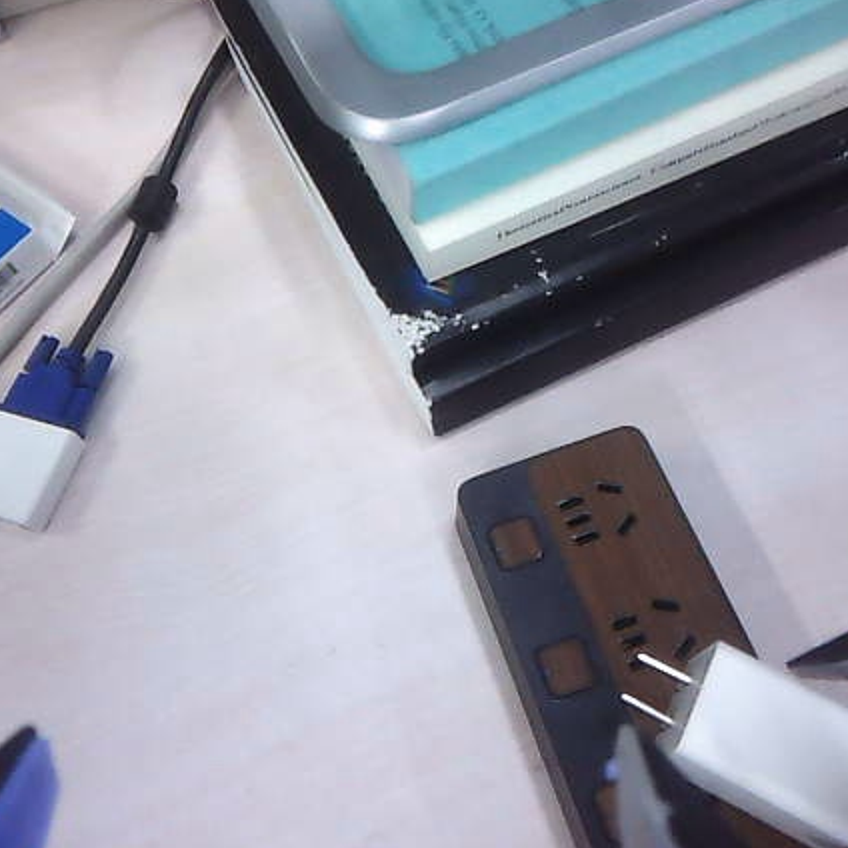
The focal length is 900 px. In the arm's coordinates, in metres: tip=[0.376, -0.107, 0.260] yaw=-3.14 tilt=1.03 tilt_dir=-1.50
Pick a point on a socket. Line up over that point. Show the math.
Socket: at (593, 571)
Going straight down, the gripper lands at: (459, 846)
Offset right in the image: about 0.046 m
Offset up in the image: about 0.079 m
Image right, in the arm's axes = (cos(yaw), sin(yaw)) = (cos(-3.14), sin(-3.14)) = (-1.000, -0.002)
Image up, in the arm's axes = (-sin(yaw), cos(yaw)) = (0.002, -1.000)
Move = offset right * image right + offset up * image up = 0.046 * (-1.000, -0.002) + 0.079 * (0.002, -1.000) = (-0.046, -0.079) m
Target = tip + move = (0.376, -0.107) + (-0.046, -0.079) = (0.330, -0.186) m
Length of the move = sqrt((-0.046)^2 + (-0.079)^2) = 0.091 m
Lined up before moving (within 0.02 m)? 0.091 >= 0.02, so no
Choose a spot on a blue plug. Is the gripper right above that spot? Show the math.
Blue plug: at (55, 387)
Going straight down, the gripper lands at: (459, 846)
Offset right in the image: about -0.158 m
Offset up in the image: about 0.156 m
Image right, in the arm's axes = (cos(yaw), sin(yaw)) = (cos(-3.14), sin(-3.14)) = (-1.000, -0.002)
Image up, in the arm's axes = (-sin(yaw), cos(yaw)) = (0.002, -1.000)
Move = offset right * image right + offset up * image up = -0.158 * (-1.000, -0.002) + 0.156 * (0.002, -1.000) = (0.158, -0.156) m
Target = tip + move = (0.376, -0.107) + (0.158, -0.156) = (0.534, -0.263) m
Length of the move = sqrt(0.158^2 + (-0.156)^2) = 0.222 m
Lined up (within 0.02 m)? 0.222 >= 0.02, so no
